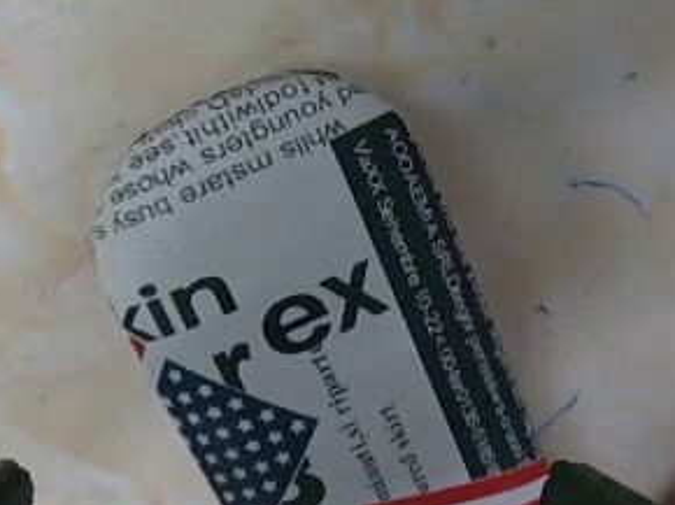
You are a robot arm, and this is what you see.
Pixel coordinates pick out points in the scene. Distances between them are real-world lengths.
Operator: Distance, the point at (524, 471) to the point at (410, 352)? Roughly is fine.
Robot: 4 cm.
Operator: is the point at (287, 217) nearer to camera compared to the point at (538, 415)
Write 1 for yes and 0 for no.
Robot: 1
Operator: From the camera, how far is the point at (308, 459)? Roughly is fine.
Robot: 16 cm.
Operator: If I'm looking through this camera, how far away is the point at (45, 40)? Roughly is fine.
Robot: 17 cm.
